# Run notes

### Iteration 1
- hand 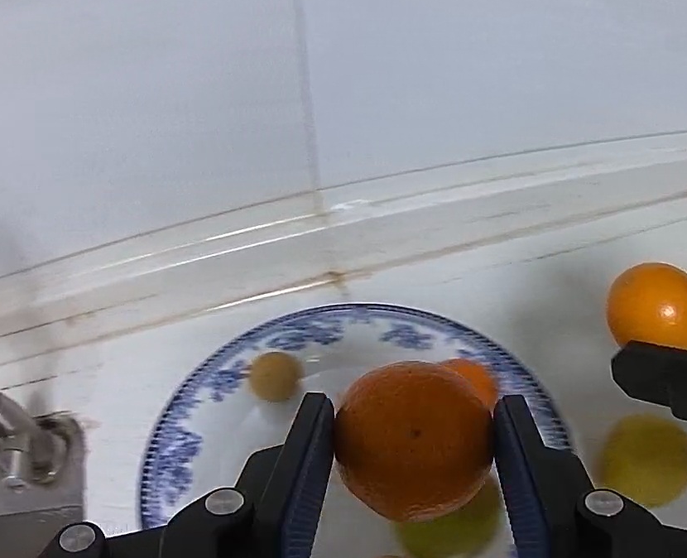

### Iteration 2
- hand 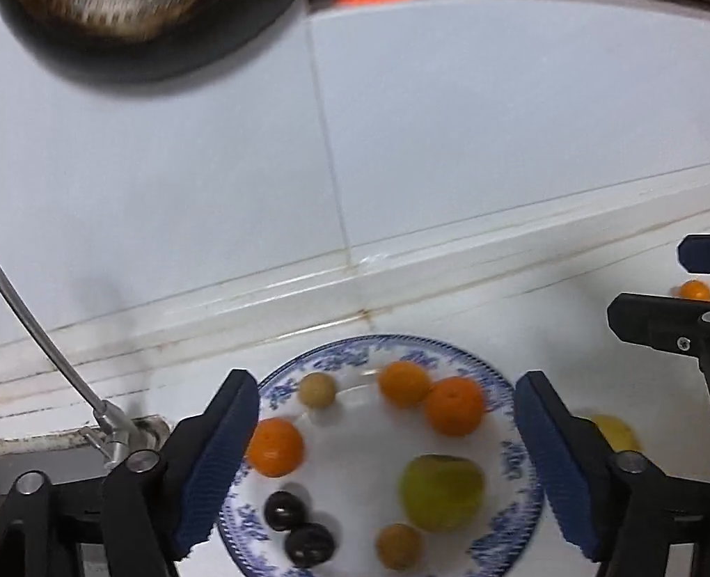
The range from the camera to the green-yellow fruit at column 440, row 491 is 0.206 meters.
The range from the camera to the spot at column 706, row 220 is 0.392 meters.
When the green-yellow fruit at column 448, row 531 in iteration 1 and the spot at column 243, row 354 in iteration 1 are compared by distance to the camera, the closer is the green-yellow fruit at column 448, row 531 in iteration 1.
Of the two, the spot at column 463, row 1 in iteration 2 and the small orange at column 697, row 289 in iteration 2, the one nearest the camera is the spot at column 463, row 1 in iteration 2.
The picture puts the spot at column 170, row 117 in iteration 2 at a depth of 0.248 meters.
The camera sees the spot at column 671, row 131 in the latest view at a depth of 0.337 meters.
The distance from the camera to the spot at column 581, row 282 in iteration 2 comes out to 0.359 meters.
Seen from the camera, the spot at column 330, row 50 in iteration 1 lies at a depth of 0.254 meters.
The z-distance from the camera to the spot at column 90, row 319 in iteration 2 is 0.331 meters.
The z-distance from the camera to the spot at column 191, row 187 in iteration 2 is 0.283 meters.
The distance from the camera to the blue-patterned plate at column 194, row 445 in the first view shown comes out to 0.251 meters.
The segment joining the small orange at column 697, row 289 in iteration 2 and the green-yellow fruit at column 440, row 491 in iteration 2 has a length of 0.289 meters.
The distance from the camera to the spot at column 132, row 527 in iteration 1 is 0.228 meters.
